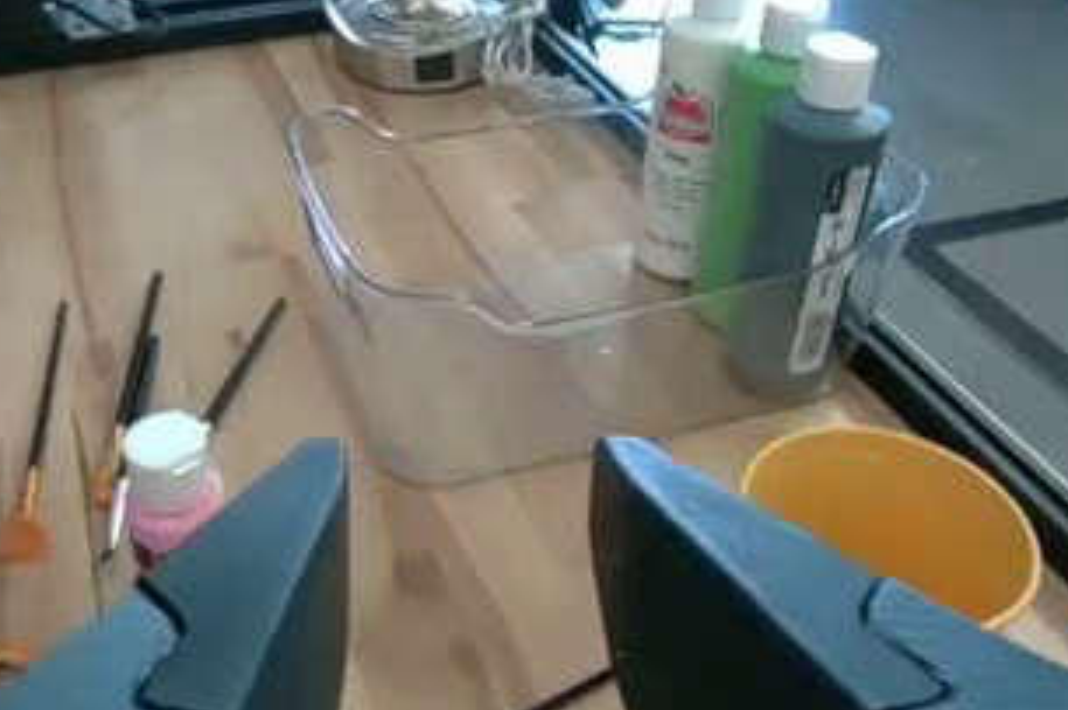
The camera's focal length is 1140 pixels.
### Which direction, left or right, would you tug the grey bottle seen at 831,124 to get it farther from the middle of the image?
Right.

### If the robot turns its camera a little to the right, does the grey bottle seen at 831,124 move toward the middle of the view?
Yes.

